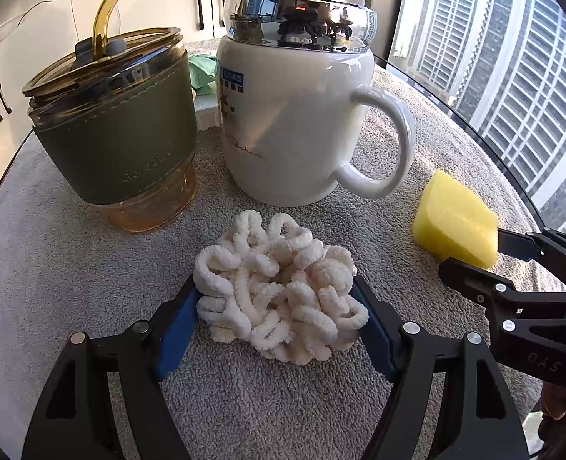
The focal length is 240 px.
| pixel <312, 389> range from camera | 10 cm |
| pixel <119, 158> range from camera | 9 cm |
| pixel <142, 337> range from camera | 7 cm |
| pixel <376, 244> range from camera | 15 cm |
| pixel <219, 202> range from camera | 16 cm |
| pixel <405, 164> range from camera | 10 cm |
